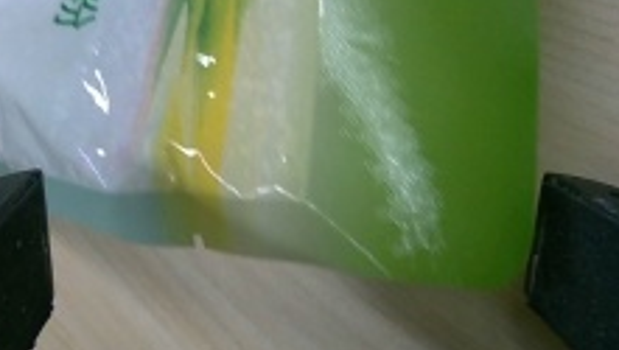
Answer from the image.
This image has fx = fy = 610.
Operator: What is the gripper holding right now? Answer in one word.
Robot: Nothing
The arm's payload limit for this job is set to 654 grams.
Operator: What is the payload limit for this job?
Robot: 654 grams
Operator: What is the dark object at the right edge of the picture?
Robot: It is one of the gripper's fingers.
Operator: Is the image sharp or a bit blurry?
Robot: The image is a bit blurry.
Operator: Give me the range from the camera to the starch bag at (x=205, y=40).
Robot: 10 cm
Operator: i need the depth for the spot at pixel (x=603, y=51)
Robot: 12 cm
